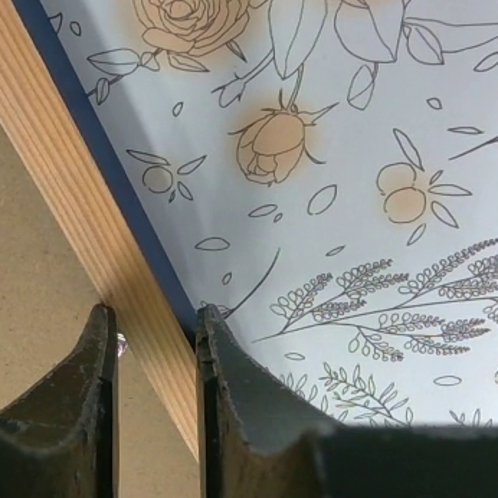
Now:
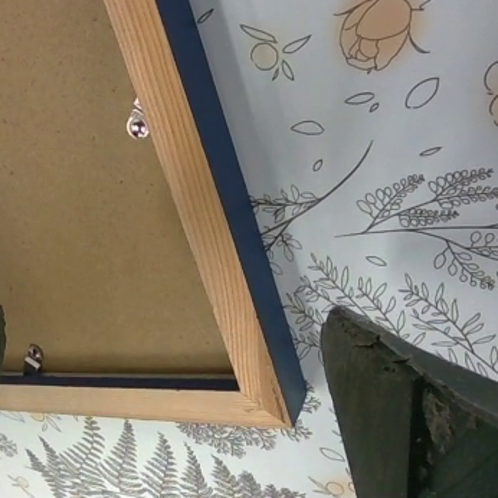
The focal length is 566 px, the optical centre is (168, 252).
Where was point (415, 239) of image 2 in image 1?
[329, 331]
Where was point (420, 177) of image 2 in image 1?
[329, 275]
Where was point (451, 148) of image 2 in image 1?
[353, 246]
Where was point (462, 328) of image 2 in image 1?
[380, 399]
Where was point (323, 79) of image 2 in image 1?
[223, 196]
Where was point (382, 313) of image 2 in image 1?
[305, 401]
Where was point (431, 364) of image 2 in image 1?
on the gripper
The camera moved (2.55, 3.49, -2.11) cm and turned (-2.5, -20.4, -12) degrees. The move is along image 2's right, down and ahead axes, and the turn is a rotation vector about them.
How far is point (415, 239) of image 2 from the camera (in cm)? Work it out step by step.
Match in image 1: (329, 331)
Lens distortion: small
Corrected for the turn = (329, 331) rotated by (2.5, 20.4, 12) degrees = (556, 379)
Shift in x = 556 - 415 = 141 px
Pixels from centre = 556 - 168 = 388 px
Depth = (focal length * move right - pixels from centre * move ahead) / shift = (566 * 2.55 - 388 * (-2.11)) / 141 = (1443.3 - (-818.68)) / 141 = 2261.98 / 141 = 16.0 cm
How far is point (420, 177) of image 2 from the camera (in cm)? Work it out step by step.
Match in image 1: (329, 275)
Lens distortion: small
Corrected for the turn = (329, 275) rotated by (2.5, 20.4, 12) degrees = (573, 315)
Shift in x = 573 - 420 = 153 px
Pixels from centre = 573 - 168 = 405 px
Depth = (focal length * move right - pixels from centre * move ahead) / shift = (566 * 2.55 - 405 * (-2.11)) / 153 = (1443.3 - (-854.55)) / 153 = 2297.85 / 153 = 15.0 cm
